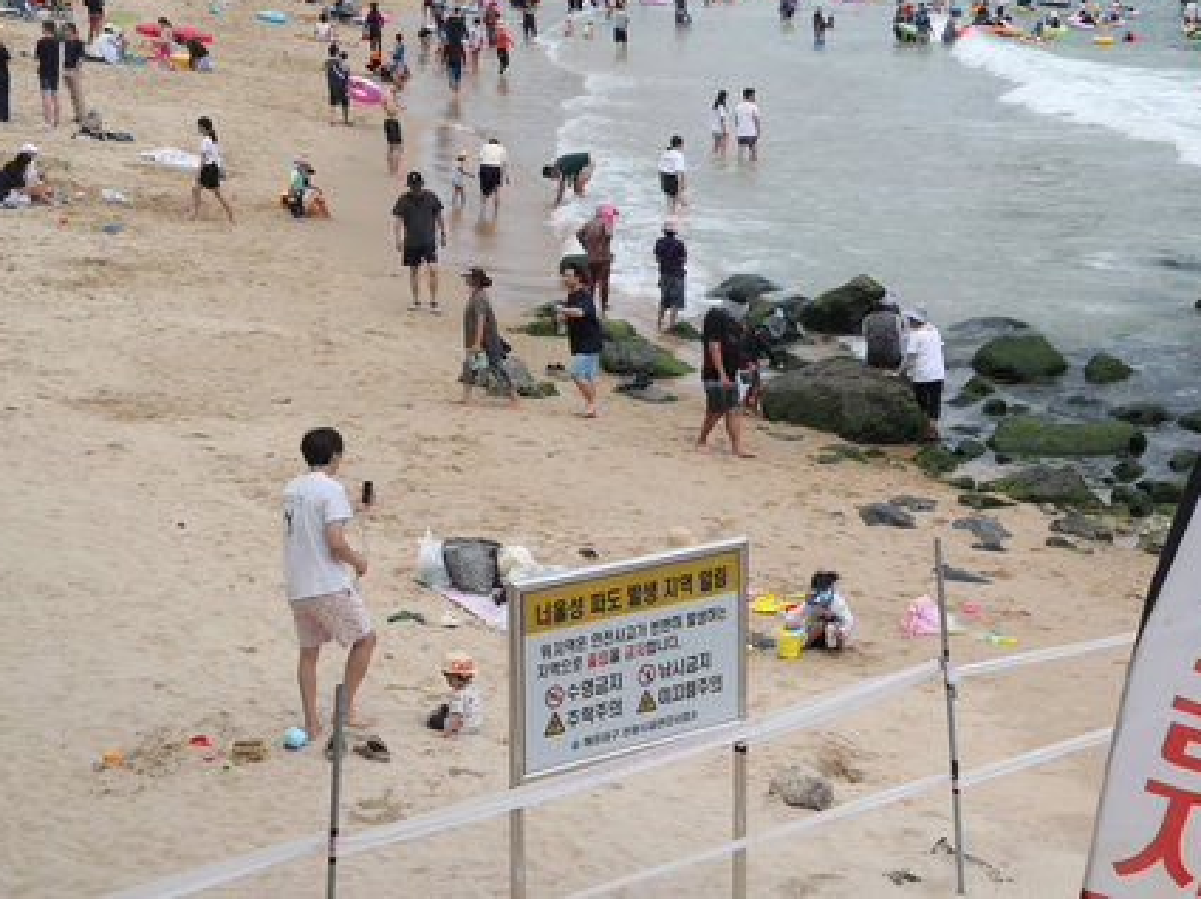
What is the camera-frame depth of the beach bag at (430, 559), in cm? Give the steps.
Opposite edges: (428, 529), (440, 590)
Real size across the view ≈ 37.7 cm
Size in the image = √((440 - 428)² + (590 - 529)²) = 62 px
Focal length ≈ 1640 px
Depth = focal length × real size / size in the image = 1640 × 37.7 / 62 = 997.2 cm
